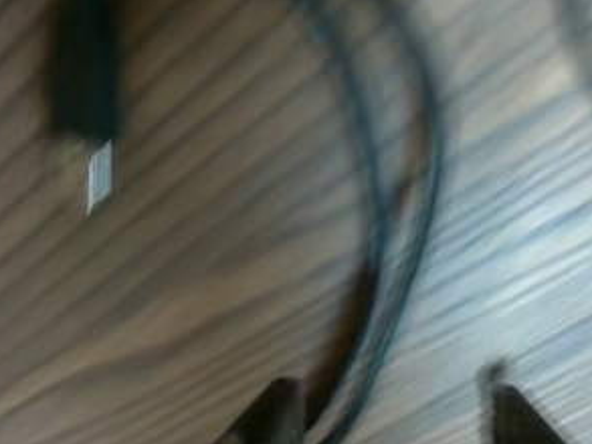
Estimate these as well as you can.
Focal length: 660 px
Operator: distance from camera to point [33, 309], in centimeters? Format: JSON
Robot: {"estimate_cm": 17.4}
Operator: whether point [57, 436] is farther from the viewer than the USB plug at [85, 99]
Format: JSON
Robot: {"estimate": true}
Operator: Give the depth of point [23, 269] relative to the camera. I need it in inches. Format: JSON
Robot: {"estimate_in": 6.6}
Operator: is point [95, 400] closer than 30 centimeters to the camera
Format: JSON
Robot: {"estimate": true}
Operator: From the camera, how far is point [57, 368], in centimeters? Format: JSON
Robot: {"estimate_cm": 18.4}
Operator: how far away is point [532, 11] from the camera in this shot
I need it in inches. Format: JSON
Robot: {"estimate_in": 5.2}
